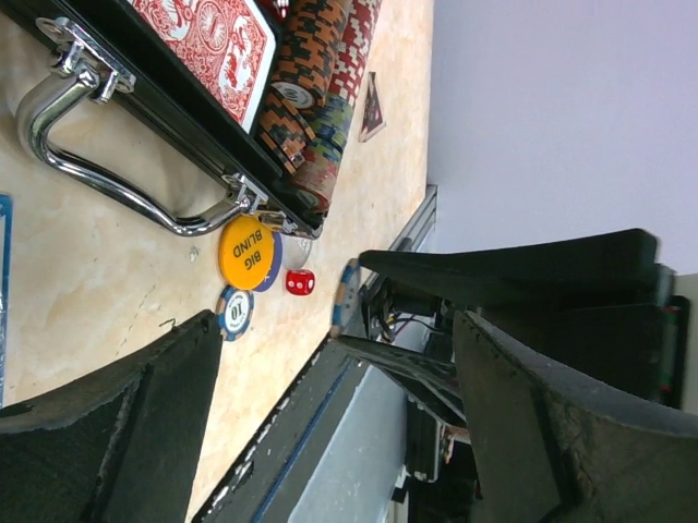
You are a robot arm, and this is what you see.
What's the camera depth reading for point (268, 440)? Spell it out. Thirty-eight centimetres.
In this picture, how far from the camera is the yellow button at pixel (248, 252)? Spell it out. Thirty centimetres.
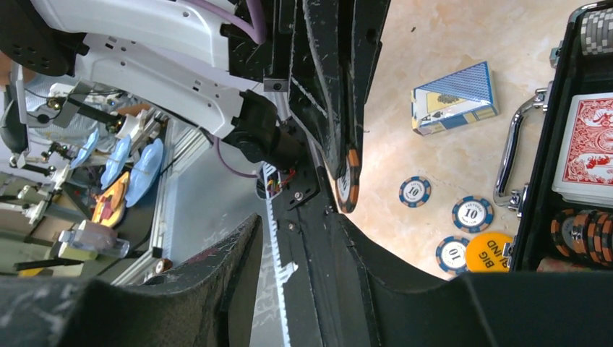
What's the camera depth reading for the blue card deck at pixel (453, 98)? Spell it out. Thirty-seven centimetres.
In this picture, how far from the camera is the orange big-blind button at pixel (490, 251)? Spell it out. Twenty-nine centimetres.
